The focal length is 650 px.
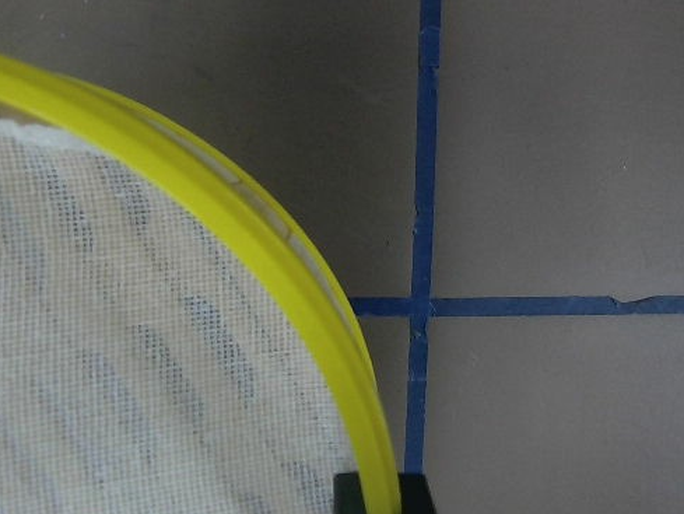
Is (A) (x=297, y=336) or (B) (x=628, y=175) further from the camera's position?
(B) (x=628, y=175)

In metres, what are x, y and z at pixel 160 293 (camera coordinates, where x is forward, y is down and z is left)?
(0.156, 0.009, 0.044)

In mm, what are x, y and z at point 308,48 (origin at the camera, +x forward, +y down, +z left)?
(307, -98, 16)

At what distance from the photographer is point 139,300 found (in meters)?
0.16

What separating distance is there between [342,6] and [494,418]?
0.22 meters

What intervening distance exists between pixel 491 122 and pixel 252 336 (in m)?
0.21

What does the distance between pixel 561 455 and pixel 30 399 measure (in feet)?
0.94

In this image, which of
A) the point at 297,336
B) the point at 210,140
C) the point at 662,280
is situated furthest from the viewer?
the point at 662,280

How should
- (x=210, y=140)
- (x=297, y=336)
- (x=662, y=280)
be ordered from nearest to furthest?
(x=297, y=336), (x=210, y=140), (x=662, y=280)

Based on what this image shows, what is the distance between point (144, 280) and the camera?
0.15 m

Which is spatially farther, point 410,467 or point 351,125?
point 410,467

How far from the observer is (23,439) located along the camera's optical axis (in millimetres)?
164

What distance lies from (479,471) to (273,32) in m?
0.25

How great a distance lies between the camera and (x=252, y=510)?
6.41 inches

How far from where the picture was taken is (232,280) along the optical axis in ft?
0.50

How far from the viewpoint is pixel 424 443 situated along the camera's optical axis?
0.35 metres

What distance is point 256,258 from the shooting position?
0.405 ft

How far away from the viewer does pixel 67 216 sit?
149 mm

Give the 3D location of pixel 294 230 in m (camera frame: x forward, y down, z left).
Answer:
(0.144, -0.006, 0.011)

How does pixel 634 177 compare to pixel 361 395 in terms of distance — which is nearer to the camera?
pixel 361 395

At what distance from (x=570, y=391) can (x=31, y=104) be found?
0.31 meters

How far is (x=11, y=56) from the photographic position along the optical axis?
0.975ft

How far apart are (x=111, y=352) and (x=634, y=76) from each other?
0.28 metres
